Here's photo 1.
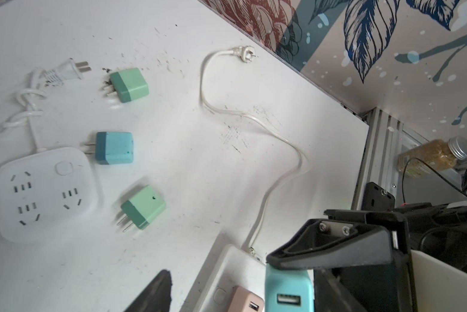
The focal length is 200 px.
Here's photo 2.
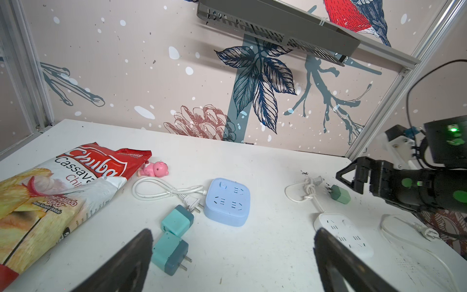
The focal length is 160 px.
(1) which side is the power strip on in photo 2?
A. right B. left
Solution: A
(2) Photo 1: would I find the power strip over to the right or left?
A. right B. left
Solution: B
